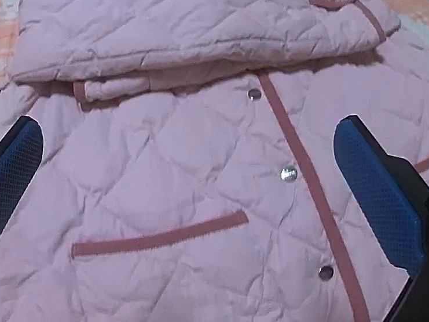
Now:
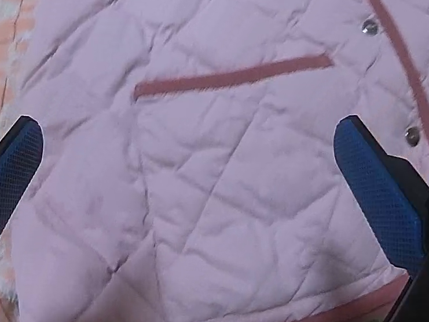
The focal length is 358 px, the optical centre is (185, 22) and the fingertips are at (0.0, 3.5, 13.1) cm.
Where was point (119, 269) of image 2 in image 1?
out of view
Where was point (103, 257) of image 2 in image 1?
out of view
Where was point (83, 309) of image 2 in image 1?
out of view
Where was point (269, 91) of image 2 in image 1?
[186, 252]
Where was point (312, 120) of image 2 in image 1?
[224, 275]
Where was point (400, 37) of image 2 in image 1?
[318, 181]
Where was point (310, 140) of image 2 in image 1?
[222, 292]
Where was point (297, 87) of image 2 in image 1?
[211, 247]
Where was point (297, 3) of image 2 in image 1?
[217, 158]
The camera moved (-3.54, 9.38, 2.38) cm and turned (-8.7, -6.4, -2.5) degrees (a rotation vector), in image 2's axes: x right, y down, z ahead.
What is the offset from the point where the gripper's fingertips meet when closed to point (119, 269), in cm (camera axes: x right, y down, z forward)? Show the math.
Match in image 1: out of view, so can't triangulate
Depth ~ 16.6 cm
Right of the camera ~ -3.8 cm
Down from the camera ~ 14.0 cm
Offset = (right, down, depth) - fingertips = (-3.8, 14.0, 16.6) - (0.0, 3.5, 13.1) = (-3.8, 10.5, 3.5) cm
If I closed now, would that point be between the fingertips? no
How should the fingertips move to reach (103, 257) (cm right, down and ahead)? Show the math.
Match in image 1: out of view, so can't triangulate
Depth ~ 16.7 cm
Right of the camera ~ -4.6 cm
Down from the camera ~ 13.3 cm
Offset = (right, down, depth) - fingertips = (-4.6, 13.3, 16.7) - (0.0, 3.5, 13.1) = (-4.6, 9.8, 3.6) cm
If I closed now, would that point be between the fingertips? no
